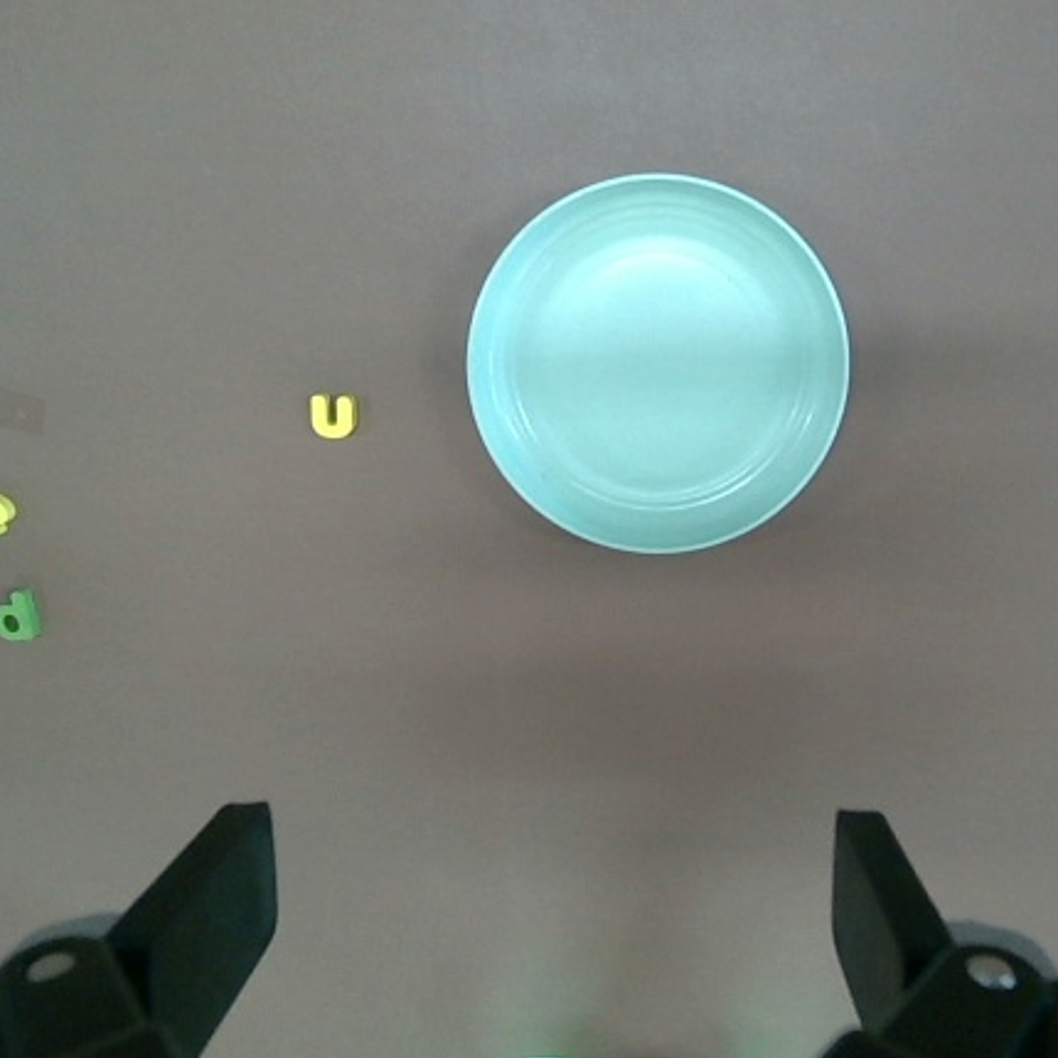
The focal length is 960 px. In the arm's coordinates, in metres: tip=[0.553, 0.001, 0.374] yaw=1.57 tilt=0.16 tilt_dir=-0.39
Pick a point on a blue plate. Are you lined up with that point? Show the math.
Blue plate: pixel (660, 348)
Going straight down, the gripper lands at: (641, 418)
Error right in the image ≈ 0.011 m
Error up in the image ≈ 0.038 m
Image right, in the arm's axes = (cos(yaw), sin(yaw)) = (cos(1.57), sin(1.57)) = (0.001, 1.000)
Image up, in the arm's axes = (-sin(yaw), cos(yaw)) = (-1.000, 0.001)
Move = error right × image right + error up × image up = 0.011 × (0.001, 1.000) + 0.038 × (-1.000, 0.001) = (-0.038, 0.011) m
New position = tip + move = (0.553, 0.001) + (-0.038, 0.011) = (0.515, 0.012) m
Length of the move = √((-0.038)² + 0.011²) = 0.040 m
Lined up (within 0.02 m)? 0.040 ≥ 0.02, so no
